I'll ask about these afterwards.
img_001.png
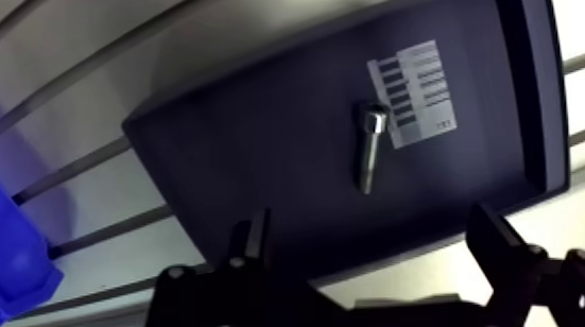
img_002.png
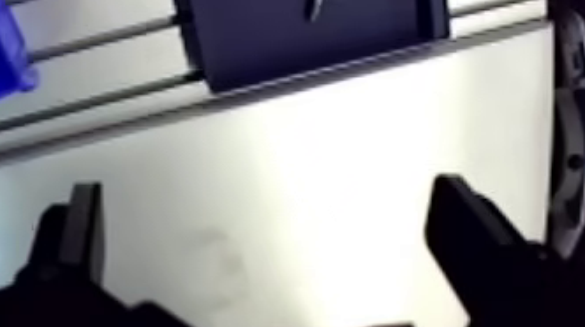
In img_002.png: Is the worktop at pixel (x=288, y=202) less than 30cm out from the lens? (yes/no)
no
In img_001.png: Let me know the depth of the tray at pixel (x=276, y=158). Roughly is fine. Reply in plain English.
It's roughly 22cm from the lens.
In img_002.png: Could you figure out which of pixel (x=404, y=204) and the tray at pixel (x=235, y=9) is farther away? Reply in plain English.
Pixel (x=404, y=204), it's more distant.
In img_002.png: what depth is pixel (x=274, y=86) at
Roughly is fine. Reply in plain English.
Roughly 56cm from the viewpoint.
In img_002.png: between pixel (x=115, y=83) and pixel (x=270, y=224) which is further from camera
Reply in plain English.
Pixel (x=270, y=224) is deeper.
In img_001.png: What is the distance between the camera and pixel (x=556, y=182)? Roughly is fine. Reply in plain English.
19cm, roughly.
